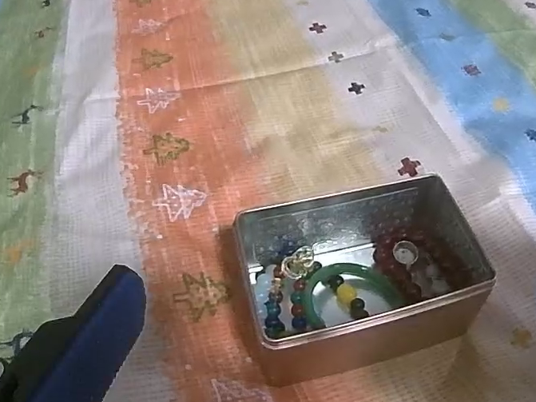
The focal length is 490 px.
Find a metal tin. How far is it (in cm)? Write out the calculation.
Pixel: (339, 227)
Opposite edges: (344, 193), (380, 361)
Apparent span = sqrt((380 - 344)^2 + (361 - 193)^2) = 172 px
True span: about 11.0 cm
Distance = focal length * true span / apparent span = 490 * 11.0 / 172 = 31.3 cm
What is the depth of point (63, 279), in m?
0.299
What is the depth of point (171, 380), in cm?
26.0
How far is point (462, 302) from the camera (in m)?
0.265
